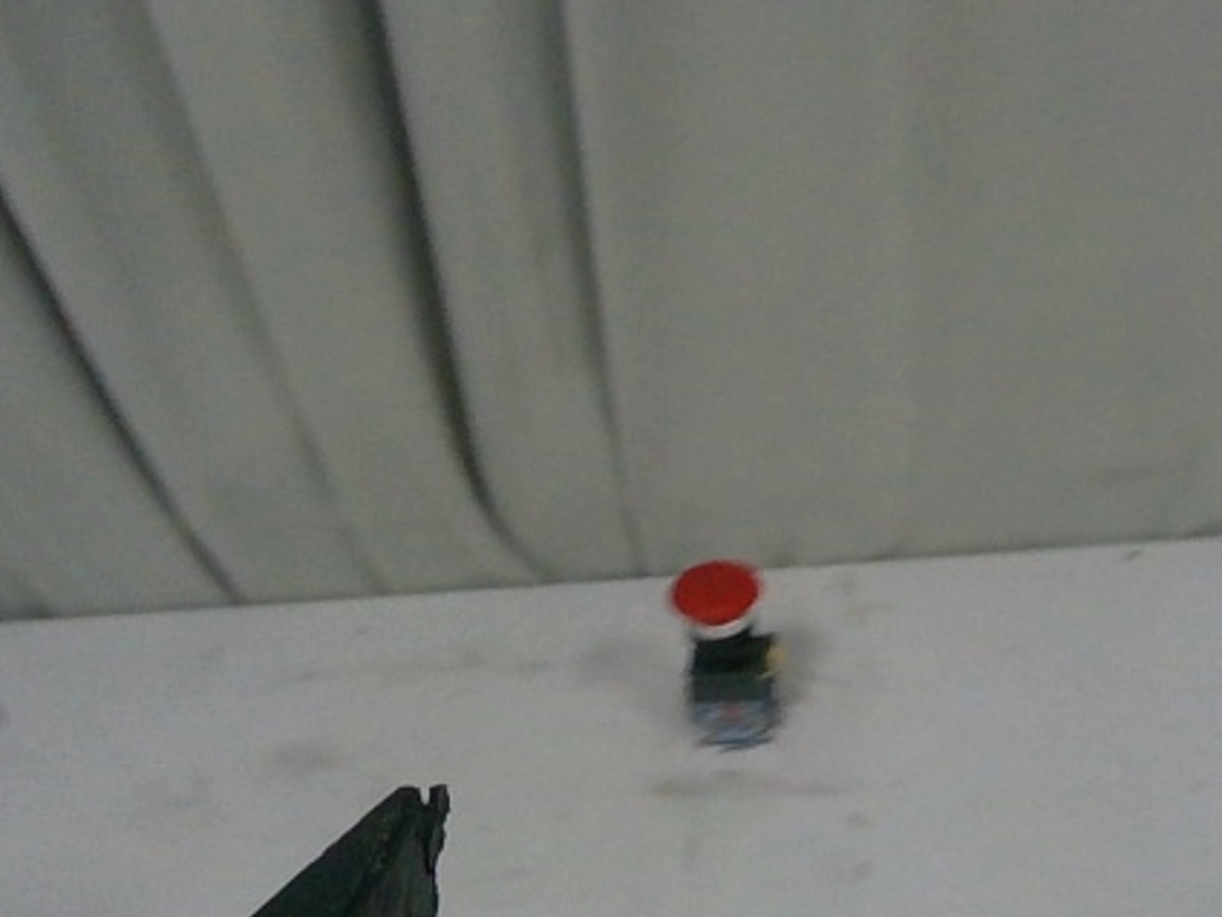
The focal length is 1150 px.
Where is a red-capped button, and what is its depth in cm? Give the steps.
Pixel: (716, 592)
Edge pixels: (670, 595), (759, 595)
Span in the image = 759 − 670 = 89 px
Physical span ≈ 3.7 cm
Distance from the camera = focal length × physical span / span in the image = 1150 × 3.7 / 89 = 47.8 cm
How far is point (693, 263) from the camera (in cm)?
47.2
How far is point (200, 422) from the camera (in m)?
0.533
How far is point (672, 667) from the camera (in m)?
0.544
